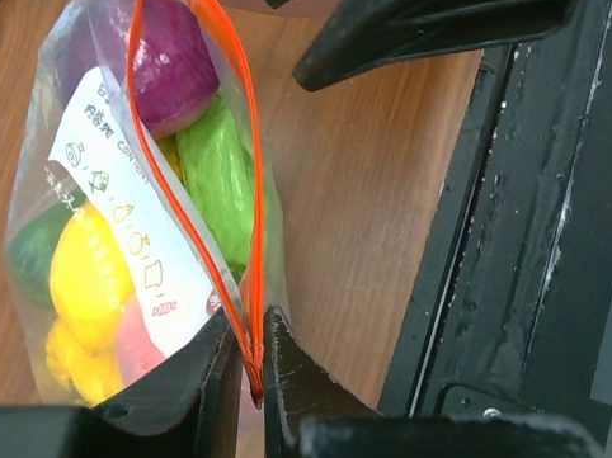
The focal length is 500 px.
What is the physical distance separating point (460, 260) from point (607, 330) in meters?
0.112

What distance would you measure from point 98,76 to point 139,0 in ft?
0.119

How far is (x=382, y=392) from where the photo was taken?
0.351 metres

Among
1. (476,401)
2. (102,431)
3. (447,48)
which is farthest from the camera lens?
(476,401)

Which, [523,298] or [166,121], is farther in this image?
[523,298]

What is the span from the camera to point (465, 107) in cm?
38.0

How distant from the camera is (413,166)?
37.2 centimetres

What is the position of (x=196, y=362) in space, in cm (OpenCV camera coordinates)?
(-2.2, 2.6, 9.6)

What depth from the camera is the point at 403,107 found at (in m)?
0.378

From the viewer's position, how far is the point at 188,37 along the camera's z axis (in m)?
0.210

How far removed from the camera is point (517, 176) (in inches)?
14.67

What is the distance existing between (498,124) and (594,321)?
0.157m

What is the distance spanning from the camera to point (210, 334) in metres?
0.115

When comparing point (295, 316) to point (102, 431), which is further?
point (295, 316)

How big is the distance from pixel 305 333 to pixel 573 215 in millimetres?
212

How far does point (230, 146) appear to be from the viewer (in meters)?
0.228

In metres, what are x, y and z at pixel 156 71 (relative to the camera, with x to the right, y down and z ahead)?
(-0.062, -0.065, 0.203)

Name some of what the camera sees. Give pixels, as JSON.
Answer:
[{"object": "zipper", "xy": [259, 206]}]
